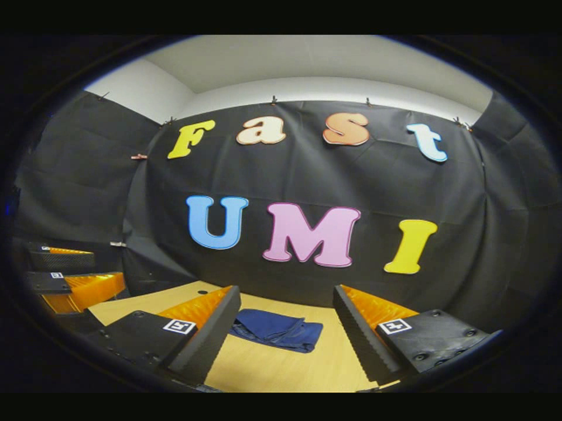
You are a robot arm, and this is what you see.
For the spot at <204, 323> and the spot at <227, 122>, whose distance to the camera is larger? spot at <227, 122>
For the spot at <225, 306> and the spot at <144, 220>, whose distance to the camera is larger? spot at <144, 220>
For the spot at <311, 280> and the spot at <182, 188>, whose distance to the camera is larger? spot at <182, 188>
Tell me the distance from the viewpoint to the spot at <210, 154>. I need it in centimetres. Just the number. 84.5
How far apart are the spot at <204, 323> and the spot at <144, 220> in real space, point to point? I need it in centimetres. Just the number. 113.6
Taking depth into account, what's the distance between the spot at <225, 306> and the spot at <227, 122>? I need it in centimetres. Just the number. 100.5
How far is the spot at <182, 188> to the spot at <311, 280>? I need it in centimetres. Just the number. 86.2
